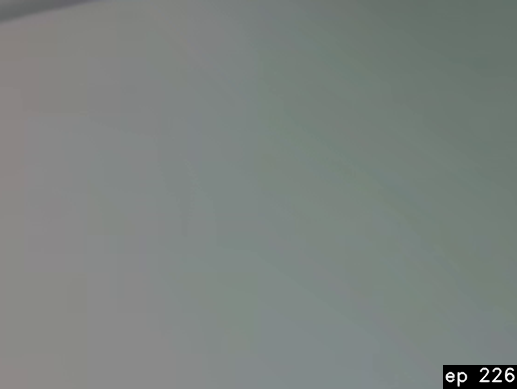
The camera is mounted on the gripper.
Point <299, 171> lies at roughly 54 centimetres from the camera.
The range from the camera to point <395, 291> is 44 centimetres.
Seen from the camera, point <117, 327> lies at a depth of 46 centimetres.
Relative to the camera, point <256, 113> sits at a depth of 59 centimetres.
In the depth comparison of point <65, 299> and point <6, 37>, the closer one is point <65, 299>.
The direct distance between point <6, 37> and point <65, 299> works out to 31 centimetres.
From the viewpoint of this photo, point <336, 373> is 41 centimetres away.
